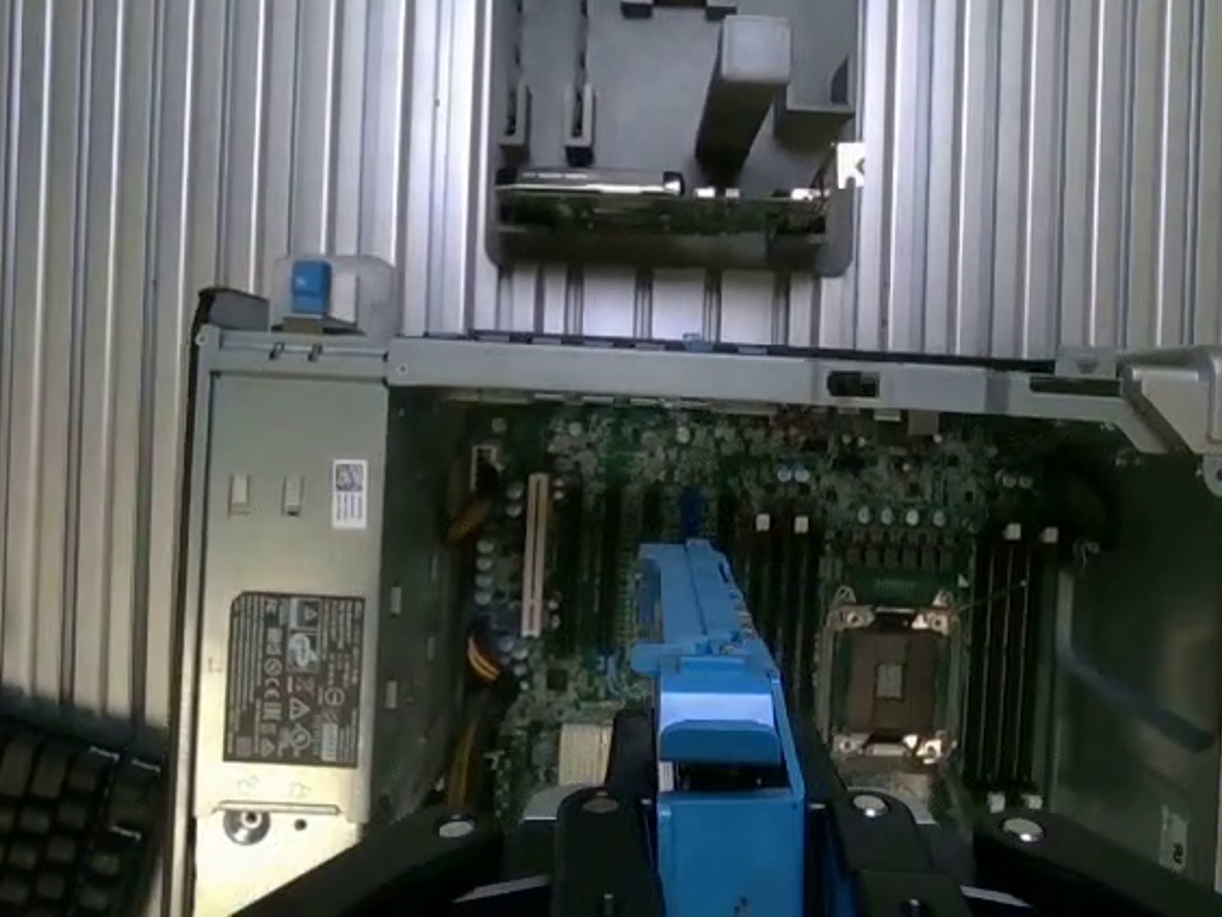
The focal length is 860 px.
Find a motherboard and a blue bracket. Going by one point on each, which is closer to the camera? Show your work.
Motherboard: at (891, 543), depth ≈ 46.9 cm
Blue bracket: at (726, 842), depth ≈ 11.3 cm
Depths: 11.3 < 46.9
Answer: blue bracket
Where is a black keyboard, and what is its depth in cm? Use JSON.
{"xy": [57, 796], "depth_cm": 45.2}
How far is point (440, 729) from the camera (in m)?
0.420
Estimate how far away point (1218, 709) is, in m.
0.337
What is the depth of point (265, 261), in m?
0.477
